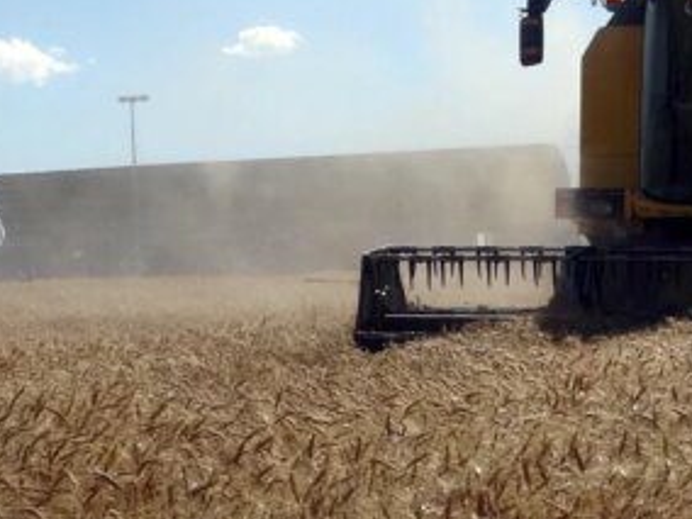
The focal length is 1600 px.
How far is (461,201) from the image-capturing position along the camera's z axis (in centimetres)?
4817

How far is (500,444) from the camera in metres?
4.83

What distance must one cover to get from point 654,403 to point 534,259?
17.1 ft

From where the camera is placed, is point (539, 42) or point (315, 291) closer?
point (539, 42)

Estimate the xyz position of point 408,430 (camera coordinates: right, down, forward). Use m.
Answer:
(0.21, 0.57, 5.37)

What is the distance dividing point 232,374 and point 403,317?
2672mm

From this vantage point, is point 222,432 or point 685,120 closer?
point 222,432

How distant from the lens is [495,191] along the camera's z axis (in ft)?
152

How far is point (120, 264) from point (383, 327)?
1718 inches

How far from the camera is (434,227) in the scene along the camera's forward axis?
4877 cm

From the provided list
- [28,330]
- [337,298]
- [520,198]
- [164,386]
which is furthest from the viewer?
[520,198]

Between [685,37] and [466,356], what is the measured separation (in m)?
3.94

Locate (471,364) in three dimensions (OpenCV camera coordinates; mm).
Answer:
(598, 502, 7683)

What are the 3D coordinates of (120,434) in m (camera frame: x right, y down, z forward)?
(-0.74, 0.58, 5.24)

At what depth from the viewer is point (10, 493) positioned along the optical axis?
14.1ft

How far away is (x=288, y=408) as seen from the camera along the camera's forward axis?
593cm

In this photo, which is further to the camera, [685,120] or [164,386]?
[685,120]

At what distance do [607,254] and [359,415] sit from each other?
16.7ft

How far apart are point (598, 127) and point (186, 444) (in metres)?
7.28

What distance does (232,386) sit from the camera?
743 cm

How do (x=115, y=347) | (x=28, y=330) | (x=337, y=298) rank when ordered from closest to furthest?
(x=115, y=347)
(x=28, y=330)
(x=337, y=298)

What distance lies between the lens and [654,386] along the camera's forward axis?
20.5ft

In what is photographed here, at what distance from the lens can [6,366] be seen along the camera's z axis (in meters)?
9.37
